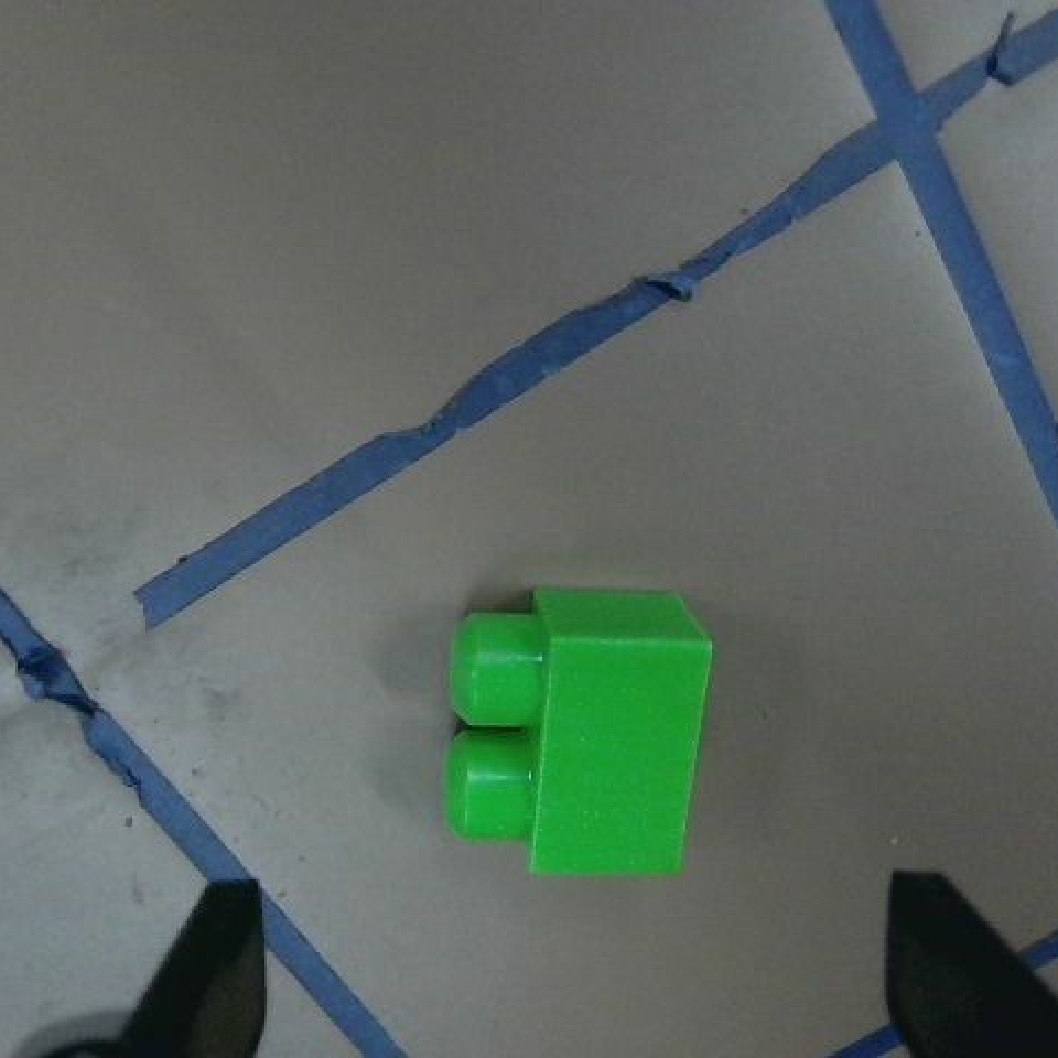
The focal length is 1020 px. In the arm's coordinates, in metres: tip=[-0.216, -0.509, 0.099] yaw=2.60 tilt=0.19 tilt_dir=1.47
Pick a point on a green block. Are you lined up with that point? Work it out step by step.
Green block: at (580, 693)
Going straight down, the gripper lands at: (519, 696)
Gap right in the picture ≈ 0.014 m
Gap up in the picture ≈ 0.002 m
Picture right, in the arm's axes = (cos(yaw), sin(yaw)) = (cos(2.60), sin(2.60)) = (-0.857, 0.516)
Picture up, in the arm's axes = (-sin(yaw), cos(yaw)) = (-0.516, -0.857)
Move = gap right · picture right + gap up · picture up = 0.014 · (-0.857, 0.516) + 0.002 · (-0.516, -0.857) = (-0.013, 0.006) m
Target = tip + move = (-0.216, -0.509) + (-0.013, 0.006) = (-0.229, -0.503) m
Distance to move = √((-0.013)² + 0.006²) = 0.014 m
Lined up (within 0.02 m)? 0.014 < 0.02, so yes
